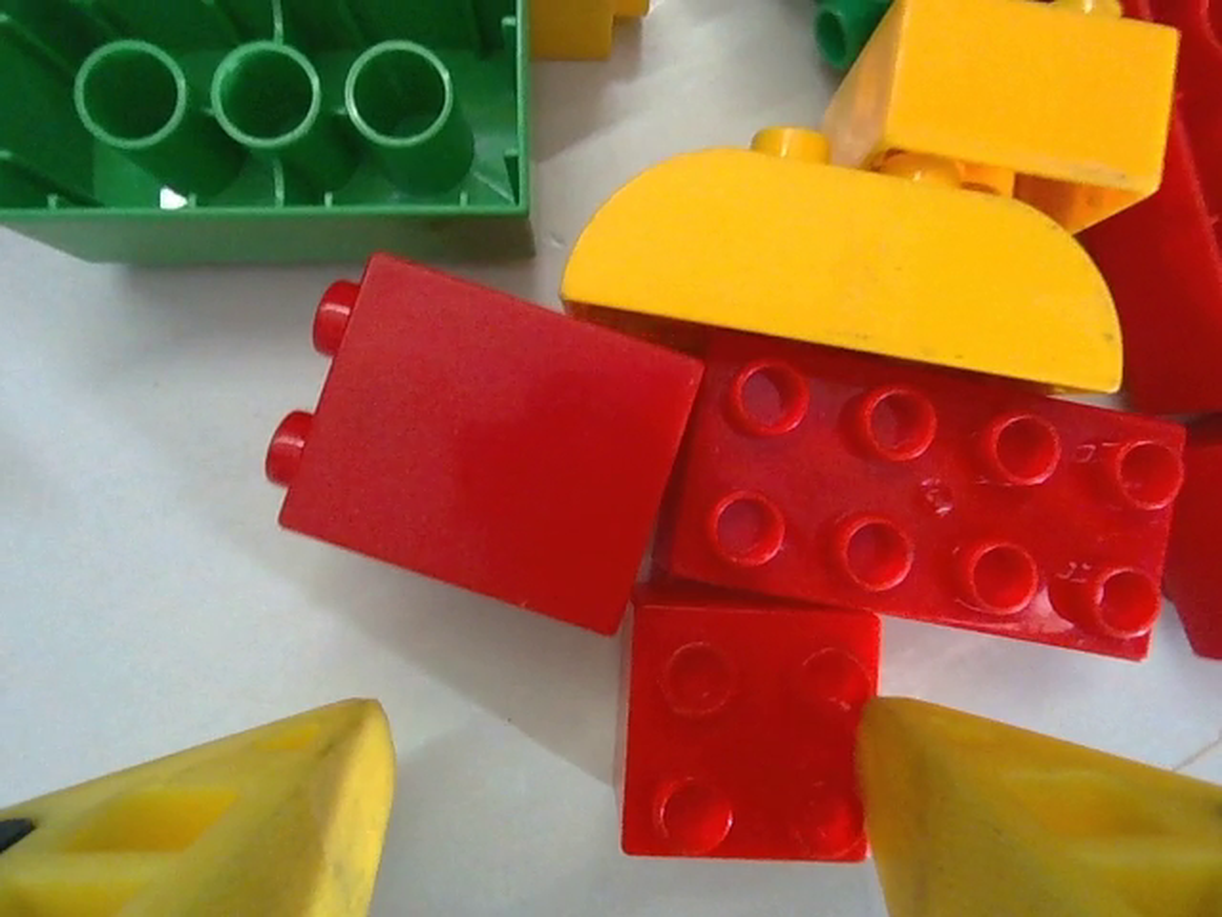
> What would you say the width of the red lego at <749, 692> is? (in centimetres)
About 2.9 centimetres.
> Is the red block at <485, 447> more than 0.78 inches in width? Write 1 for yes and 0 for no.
1
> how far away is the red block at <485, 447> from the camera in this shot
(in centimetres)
It's 8.1 centimetres away.
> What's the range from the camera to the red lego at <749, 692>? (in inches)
About 3.7 inches from the camera.
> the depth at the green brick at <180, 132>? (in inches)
Close to 3.5 inches.
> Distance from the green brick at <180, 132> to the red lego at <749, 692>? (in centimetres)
Around 9.7 centimetres.
